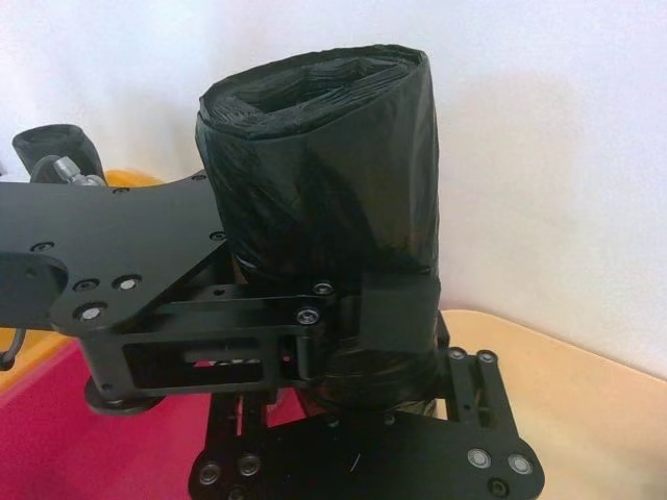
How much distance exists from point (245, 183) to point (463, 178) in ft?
0.552

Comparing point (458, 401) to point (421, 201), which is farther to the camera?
point (458, 401)

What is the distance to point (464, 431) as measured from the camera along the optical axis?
0.105 meters

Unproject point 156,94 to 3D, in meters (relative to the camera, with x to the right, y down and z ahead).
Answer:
(-0.151, -0.132, 0.344)

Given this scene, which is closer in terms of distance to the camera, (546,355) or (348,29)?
(348,29)

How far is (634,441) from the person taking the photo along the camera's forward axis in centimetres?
24.2

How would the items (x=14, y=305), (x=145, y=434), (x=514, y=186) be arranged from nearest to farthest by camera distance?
(x=14, y=305)
(x=514, y=186)
(x=145, y=434)

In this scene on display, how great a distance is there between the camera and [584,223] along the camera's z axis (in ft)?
0.663

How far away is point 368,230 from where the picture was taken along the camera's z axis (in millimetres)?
91

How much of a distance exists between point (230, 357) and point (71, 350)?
22.6 cm

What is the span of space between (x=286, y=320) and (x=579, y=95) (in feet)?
0.529

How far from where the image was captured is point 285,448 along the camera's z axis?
0.349 ft

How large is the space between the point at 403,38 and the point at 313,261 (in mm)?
156

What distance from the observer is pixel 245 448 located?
10.6 cm

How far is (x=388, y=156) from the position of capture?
82 millimetres

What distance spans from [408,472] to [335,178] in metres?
0.070

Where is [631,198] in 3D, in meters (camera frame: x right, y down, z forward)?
(0.133, -0.023, 0.183)

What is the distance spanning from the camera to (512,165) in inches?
8.16

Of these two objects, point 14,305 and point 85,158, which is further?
point 85,158

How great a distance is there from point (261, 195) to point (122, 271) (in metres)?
0.043

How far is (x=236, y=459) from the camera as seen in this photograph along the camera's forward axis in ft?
0.339

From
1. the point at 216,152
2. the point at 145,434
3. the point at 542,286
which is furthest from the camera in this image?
the point at 145,434

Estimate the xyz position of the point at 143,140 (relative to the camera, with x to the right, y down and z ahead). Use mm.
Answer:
(-188, -108, 398)
